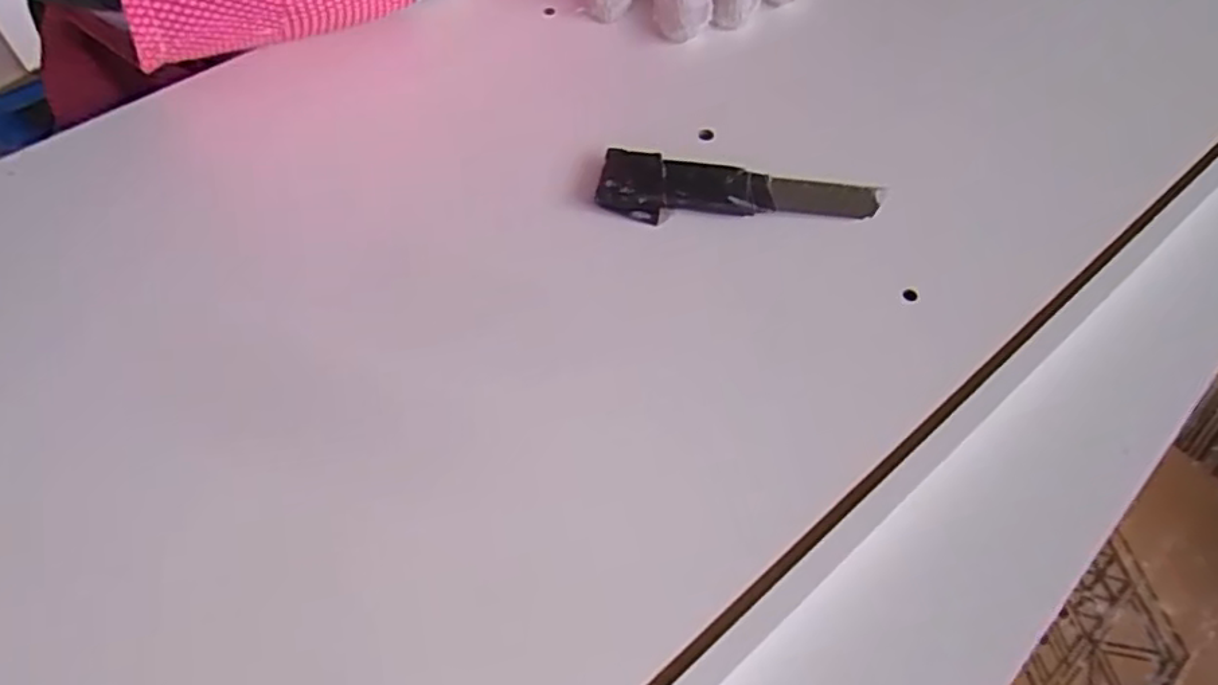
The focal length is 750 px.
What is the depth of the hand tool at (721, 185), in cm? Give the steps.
Opposite edges: (601, 172), (873, 216)
True size across the line of sight ≈ 9.7 cm
Apparent size = sqrt((873 - 601)^2 + (216 - 172)^2) = 276 px
Distance = focal length * true size / apparent size = 750 * 9.7 / 276 = 26.4 cm
